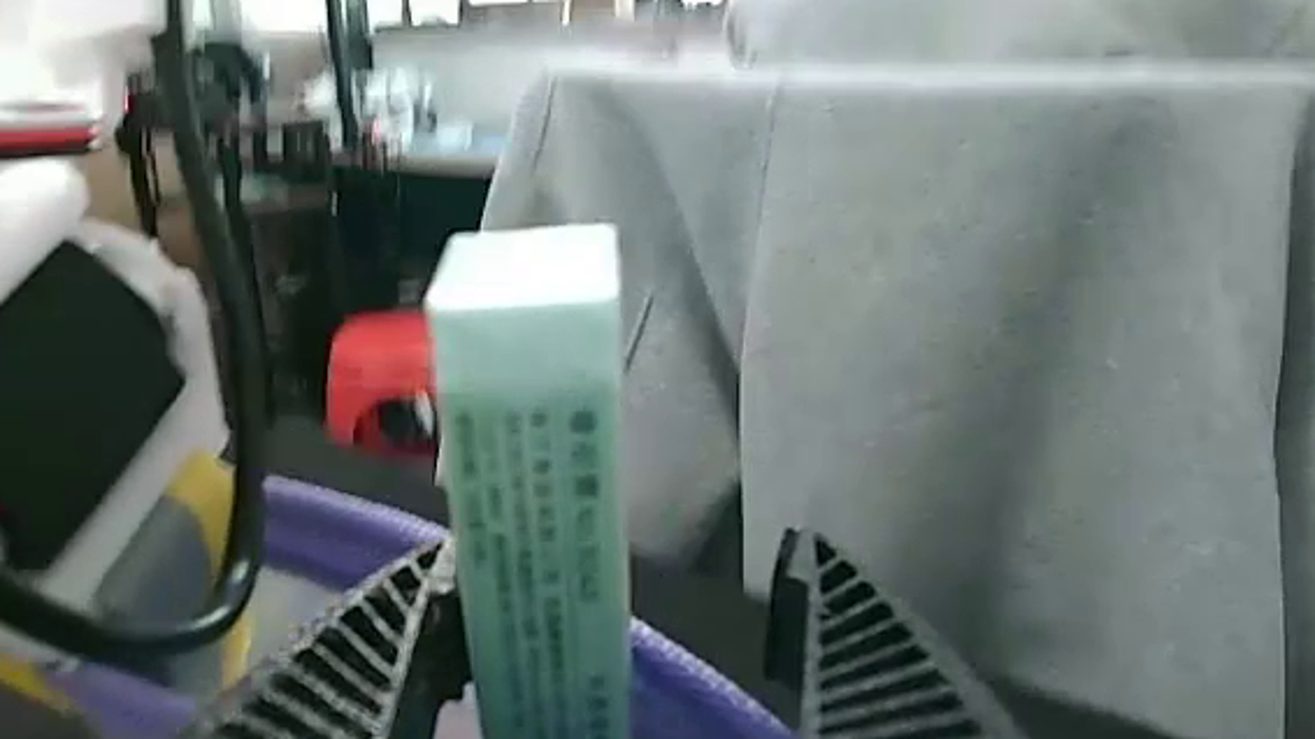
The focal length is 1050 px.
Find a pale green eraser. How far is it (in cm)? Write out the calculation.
Pixel: (563, 579)
Endpoints: (453, 517), (620, 510)
Size in the image = √((620 - 453)² + (517 - 510)²) = 167 px
Real size ≈ 1.8 cm
Depth = focal length × real size / size in the image = 1050 × 1.8 / 167 = 11.3 cm
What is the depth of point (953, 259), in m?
0.506
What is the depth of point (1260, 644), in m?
0.473
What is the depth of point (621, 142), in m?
0.610
